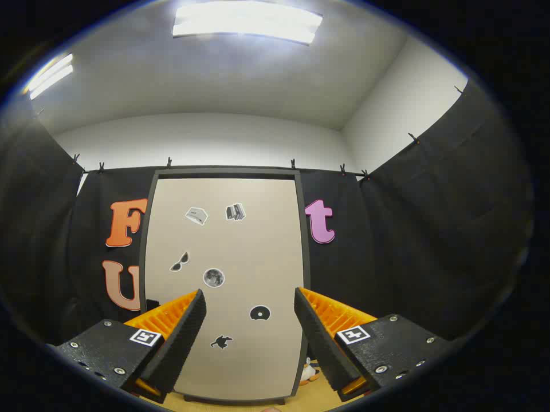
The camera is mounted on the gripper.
Q1. Does the camera see the surface at column 146, row 297 from a shorter distance than the surface at column 359, row 189? Answer in JSON.
A1. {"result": true}

Q2. What's the camera's distance to the surface at column 332, row 333 in metres? No need to be exact. Answer in JSON.
A2. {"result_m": 0.08}

Q3. how far away is the tall shoe cabinet at column 229, row 257 from the camera in this shot
Report lengths in metres. No need to be exact. Answer in JSON.
A3. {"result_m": 0.37}

Q4. I want to know how far the surface at column 266, row 345 is from the camera. Report lengths in metres. No need to be exact. Answer in JSON.
A4. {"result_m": 0.30}

Q5. Quick one: depth of the surface at column 320, row 333 in metres? No need to be exact. Answer in JSON.
A5. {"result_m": 0.08}

Q6. Find the distance between the tall shoe cabinet at column 229, row 257 and the surface at column 146, row 297. Report lengths in metres. No need to be exact. Answer in JSON.
A6. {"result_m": 0.23}

